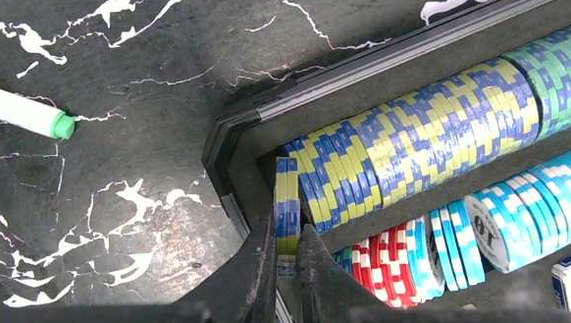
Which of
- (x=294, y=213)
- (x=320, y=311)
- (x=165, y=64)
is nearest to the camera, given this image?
(x=320, y=311)

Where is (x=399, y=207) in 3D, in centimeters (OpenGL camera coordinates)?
(4.8, -1.9, -17.5)

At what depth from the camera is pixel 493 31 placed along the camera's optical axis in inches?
6.52

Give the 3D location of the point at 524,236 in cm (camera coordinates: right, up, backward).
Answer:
(9.7, -3.0, -16.7)

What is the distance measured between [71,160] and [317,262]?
0.494 feet

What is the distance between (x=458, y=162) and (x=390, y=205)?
3.2cm

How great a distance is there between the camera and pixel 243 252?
11.1 centimetres

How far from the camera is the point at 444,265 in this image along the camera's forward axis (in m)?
0.170

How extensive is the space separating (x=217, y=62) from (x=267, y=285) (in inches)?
5.34

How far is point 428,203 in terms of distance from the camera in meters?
0.177

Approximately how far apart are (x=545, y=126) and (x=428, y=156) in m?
0.049

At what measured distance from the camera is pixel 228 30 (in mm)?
200

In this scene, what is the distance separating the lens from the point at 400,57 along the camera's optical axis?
0.161 meters

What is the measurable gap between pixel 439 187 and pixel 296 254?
8.3 centimetres

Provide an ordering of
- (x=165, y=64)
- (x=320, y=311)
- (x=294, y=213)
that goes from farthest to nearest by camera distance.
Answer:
1. (x=165, y=64)
2. (x=294, y=213)
3. (x=320, y=311)

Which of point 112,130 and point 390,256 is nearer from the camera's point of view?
point 390,256

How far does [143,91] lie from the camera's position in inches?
7.90

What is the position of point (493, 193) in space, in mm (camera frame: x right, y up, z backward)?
(87, -14, -176)

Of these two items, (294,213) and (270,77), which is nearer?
(294,213)

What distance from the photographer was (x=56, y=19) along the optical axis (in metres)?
0.189

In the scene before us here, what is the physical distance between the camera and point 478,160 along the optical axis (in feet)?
0.532

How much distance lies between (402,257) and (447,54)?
0.082 metres
